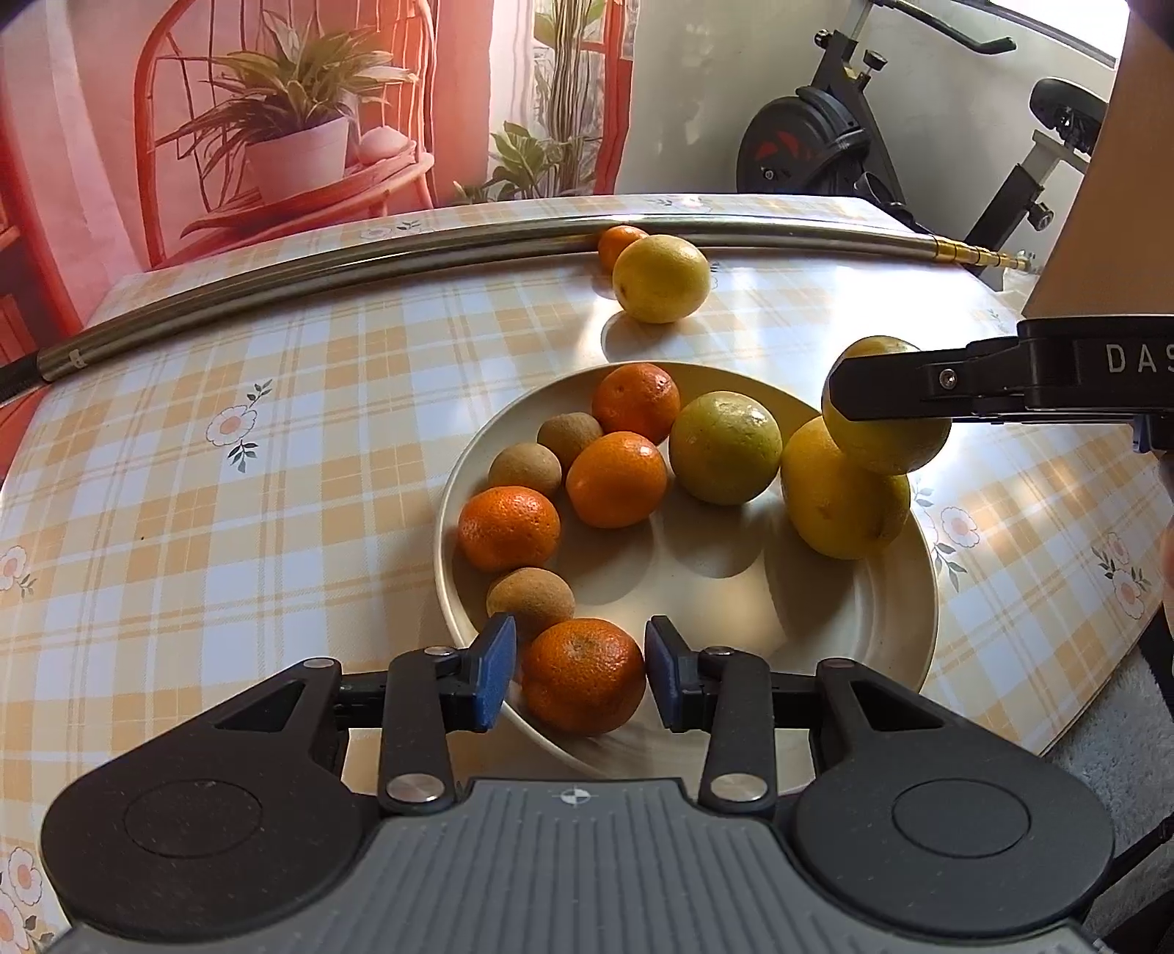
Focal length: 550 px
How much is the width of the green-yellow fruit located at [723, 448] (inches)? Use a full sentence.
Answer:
Width-wise, the green-yellow fruit located at [723, 448] comes in at 1.9in.
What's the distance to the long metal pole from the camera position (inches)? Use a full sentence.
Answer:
The camera is separated from the long metal pole by 12.7in.
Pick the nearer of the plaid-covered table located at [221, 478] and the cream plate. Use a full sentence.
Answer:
Of the plaid-covered table and the cream plate, the one in front from the camera's view is the cream plate.
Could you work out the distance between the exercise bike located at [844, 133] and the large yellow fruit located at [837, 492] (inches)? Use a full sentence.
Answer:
Measured in 3D, the distance from the exercise bike to the large yellow fruit located at [837, 492] is 48.1in.
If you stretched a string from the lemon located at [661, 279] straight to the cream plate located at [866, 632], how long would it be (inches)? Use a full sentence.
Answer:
The estimated distance from the cream plate to the lemon is 8.5in.
